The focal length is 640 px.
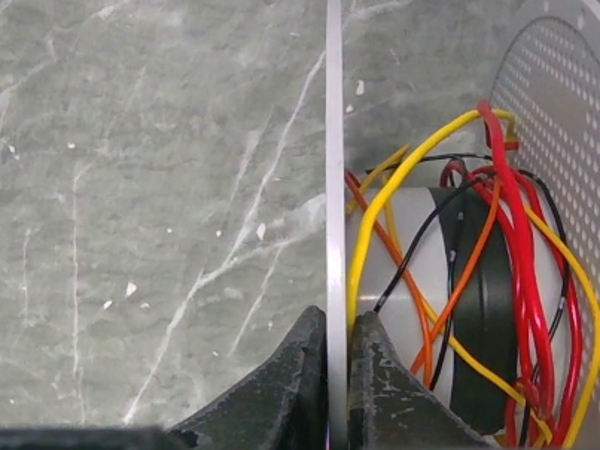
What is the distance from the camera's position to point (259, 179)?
311 mm

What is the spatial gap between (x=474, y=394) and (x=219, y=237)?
0.574 ft

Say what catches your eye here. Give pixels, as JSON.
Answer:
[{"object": "cables", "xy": [517, 276]}]

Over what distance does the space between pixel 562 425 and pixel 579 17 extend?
0.330 feet

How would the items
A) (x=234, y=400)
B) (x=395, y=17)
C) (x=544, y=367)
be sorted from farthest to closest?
(x=395, y=17) → (x=544, y=367) → (x=234, y=400)

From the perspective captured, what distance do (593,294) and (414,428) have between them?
8.1cm

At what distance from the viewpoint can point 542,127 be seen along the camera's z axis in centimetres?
17.8

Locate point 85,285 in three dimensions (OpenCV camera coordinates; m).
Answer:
(-0.100, 0.029, 0.315)

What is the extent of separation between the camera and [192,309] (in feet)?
1.029

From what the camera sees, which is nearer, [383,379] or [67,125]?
[383,379]

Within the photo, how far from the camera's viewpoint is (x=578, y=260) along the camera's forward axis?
0.151 m

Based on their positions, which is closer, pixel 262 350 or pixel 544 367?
pixel 544 367

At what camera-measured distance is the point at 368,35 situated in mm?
309

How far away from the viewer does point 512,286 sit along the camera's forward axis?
16.7 cm

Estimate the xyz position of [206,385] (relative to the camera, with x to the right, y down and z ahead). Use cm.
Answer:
(-4.4, 7.7, 31.4)

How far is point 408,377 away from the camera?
101mm

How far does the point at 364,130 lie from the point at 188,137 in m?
0.083

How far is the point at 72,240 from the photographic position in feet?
1.031
